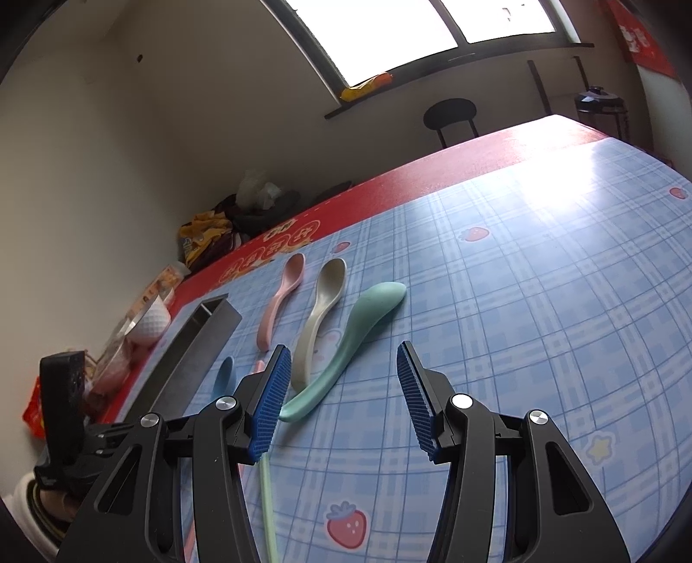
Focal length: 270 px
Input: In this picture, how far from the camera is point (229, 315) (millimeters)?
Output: Around 340 mm.
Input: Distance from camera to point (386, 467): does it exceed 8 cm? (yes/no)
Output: Yes.
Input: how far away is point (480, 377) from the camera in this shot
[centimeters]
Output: Around 13.2 cm.
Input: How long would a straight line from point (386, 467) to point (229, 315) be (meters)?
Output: Around 0.287 m.
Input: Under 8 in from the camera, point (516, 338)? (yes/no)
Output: Yes.
